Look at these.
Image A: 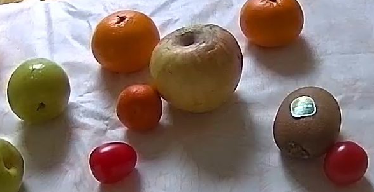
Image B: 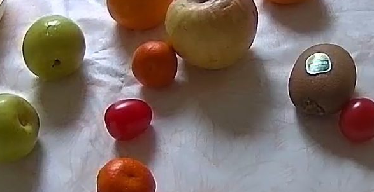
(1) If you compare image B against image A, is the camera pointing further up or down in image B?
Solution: down
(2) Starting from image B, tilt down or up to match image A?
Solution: up
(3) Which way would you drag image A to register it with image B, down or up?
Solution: up
